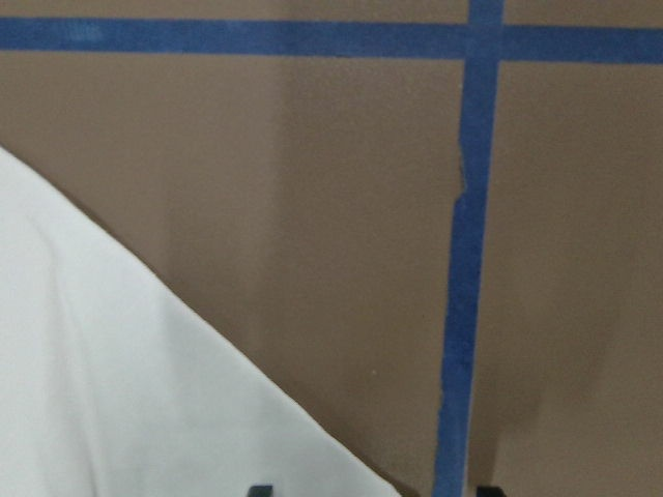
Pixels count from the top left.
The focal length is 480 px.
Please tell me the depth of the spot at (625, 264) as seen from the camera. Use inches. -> 5.8 in.
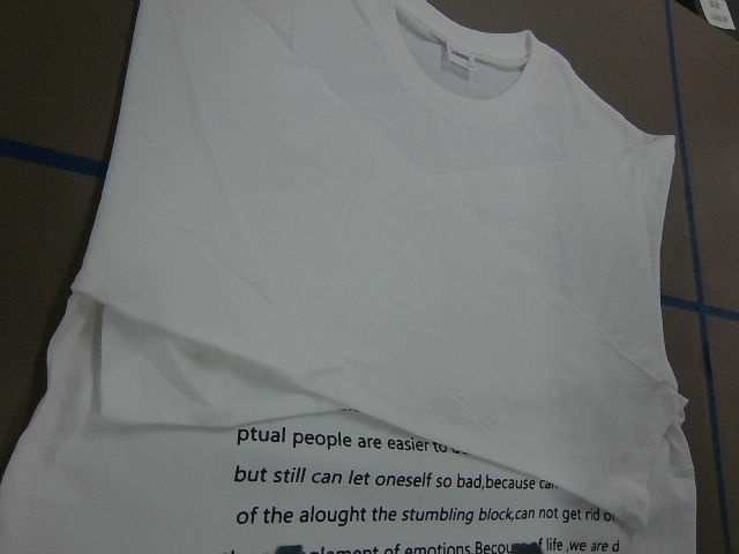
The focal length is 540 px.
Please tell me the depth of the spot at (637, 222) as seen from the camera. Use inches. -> 20.5 in.
